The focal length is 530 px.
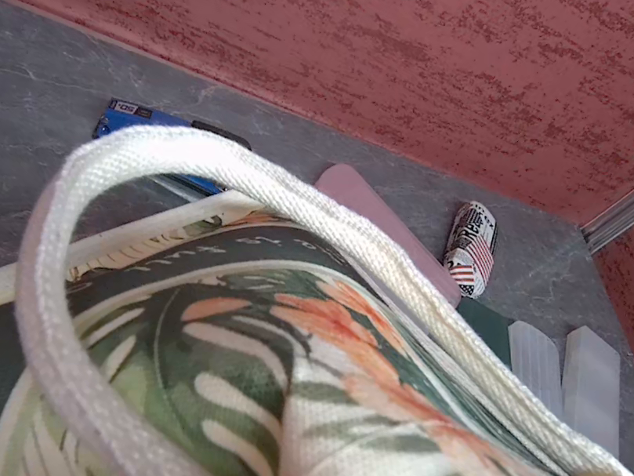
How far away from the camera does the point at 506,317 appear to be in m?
0.71

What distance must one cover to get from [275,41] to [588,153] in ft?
1.70

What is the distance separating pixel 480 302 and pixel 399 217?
145 millimetres

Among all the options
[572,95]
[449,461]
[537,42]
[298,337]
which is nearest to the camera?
[449,461]

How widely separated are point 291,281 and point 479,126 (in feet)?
2.31

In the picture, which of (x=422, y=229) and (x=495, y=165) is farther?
(x=495, y=165)

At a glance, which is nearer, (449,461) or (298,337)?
(449,461)

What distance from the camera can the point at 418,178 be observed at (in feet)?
2.59

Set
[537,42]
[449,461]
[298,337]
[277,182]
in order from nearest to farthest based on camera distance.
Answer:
[449,461] → [298,337] → [277,182] → [537,42]

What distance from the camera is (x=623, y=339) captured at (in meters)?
0.83

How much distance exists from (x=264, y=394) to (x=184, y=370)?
0.072 feet

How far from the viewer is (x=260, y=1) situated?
63.8 centimetres

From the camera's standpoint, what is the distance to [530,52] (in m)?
0.72

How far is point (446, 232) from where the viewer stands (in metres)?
0.75

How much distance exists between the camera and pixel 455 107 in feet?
2.54

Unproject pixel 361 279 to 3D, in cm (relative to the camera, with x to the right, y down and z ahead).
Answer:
(1.5, 1.4, 18.5)

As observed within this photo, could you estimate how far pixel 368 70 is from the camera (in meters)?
0.72

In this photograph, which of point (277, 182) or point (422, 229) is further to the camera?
point (422, 229)

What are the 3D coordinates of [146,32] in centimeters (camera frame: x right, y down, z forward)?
(-20.5, -22.6, 65.1)

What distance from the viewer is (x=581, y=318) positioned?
0.80 meters

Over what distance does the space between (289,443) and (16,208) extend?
0.43m

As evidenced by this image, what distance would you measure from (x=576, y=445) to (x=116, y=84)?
566 millimetres

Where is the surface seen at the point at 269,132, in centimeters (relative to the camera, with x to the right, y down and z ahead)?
(-6.2, -11.8, 67.3)
